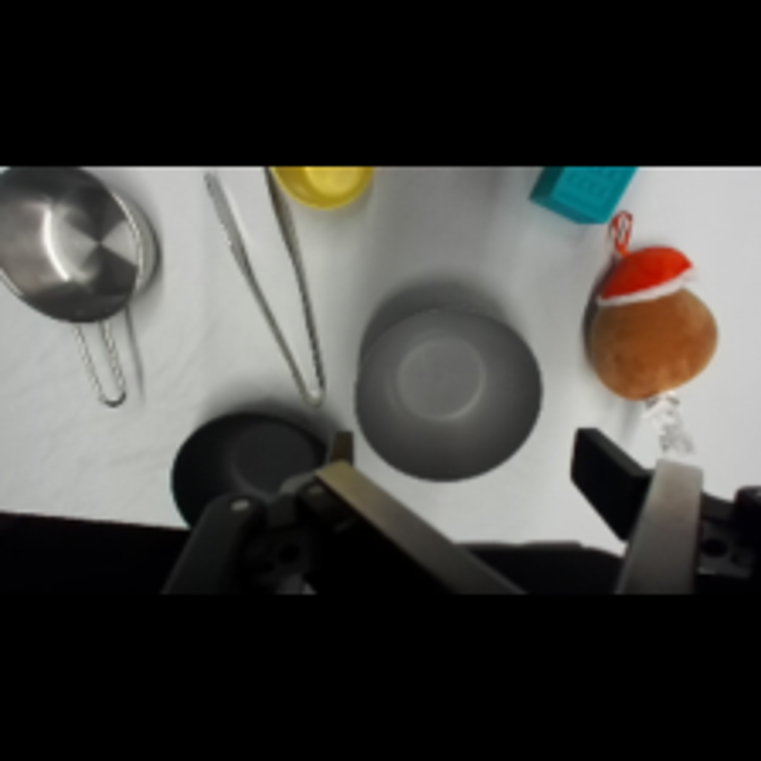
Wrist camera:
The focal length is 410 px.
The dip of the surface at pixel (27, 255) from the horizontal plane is 68 deg.
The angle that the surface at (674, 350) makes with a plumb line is 79 deg.
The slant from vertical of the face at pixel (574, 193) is 86 deg.
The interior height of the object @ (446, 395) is 5.1 centimetres.
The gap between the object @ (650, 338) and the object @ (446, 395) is 5.4 centimetres.
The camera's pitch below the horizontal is 71 deg.
